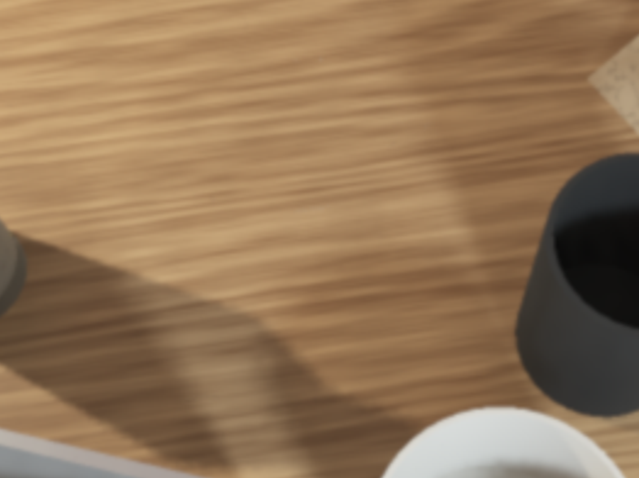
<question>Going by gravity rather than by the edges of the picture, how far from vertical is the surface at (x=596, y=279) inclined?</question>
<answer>Approximately 89 degrees</answer>
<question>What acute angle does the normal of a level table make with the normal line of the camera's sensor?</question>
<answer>Approximately 26 degrees</answer>
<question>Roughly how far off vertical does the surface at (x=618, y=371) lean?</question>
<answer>Approximately 0 degrees</answer>
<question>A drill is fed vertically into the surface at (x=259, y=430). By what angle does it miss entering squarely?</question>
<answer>Approximately 0 degrees</answer>
